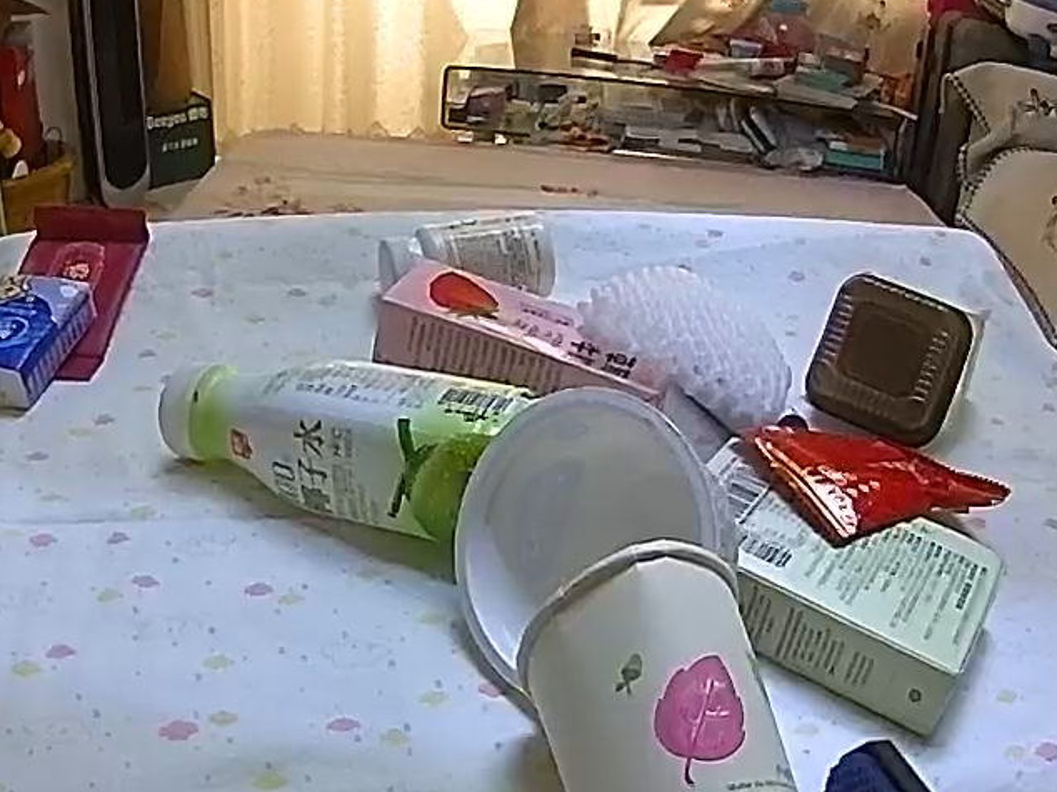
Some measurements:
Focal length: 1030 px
Question: After a horizontal flip of the picture, would the red sachet at column 859, row 482 sit further to the right or left than the pink leaf?
Answer: left

Question: In a horizontally flipped copy of this image, which side of the pink leaf would the blue tissue pack be on, left or right?
Answer: right

Question: If a lamp at the camera lit two equally pale objects, which would get more light, the pink leaf or the red sachet at column 859, row 482?
Answer: the pink leaf

Question: Turn the image a quarter turn anticlockwise: which of the blue tissue pack or the red sachet at column 859, row 482 is then nearer the right-hand edge?
Answer: the red sachet

